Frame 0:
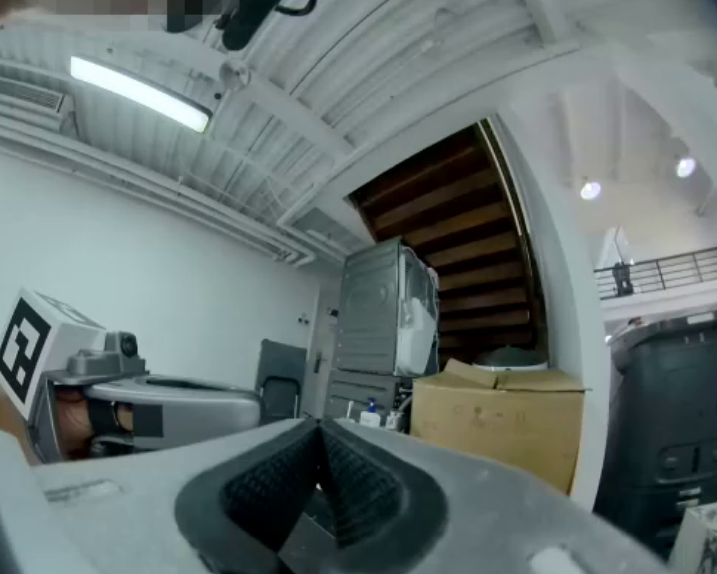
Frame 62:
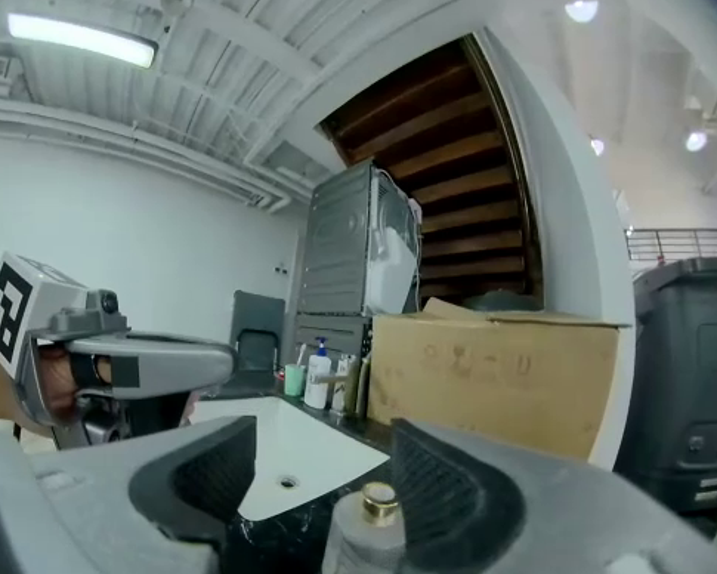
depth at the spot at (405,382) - 0.50 metres
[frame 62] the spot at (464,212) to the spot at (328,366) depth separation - 1.44 metres
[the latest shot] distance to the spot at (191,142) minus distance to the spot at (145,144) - 0.50 metres
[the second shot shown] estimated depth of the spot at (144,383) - 0.09 metres
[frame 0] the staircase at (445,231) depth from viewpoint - 2.10 metres
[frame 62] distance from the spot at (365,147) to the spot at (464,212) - 1.09 metres
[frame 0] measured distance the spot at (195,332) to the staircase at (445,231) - 2.77 metres
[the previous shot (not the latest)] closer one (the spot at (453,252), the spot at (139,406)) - The spot at (139,406)
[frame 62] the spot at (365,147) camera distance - 1.89 metres
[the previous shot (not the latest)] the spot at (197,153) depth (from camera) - 1.78 metres
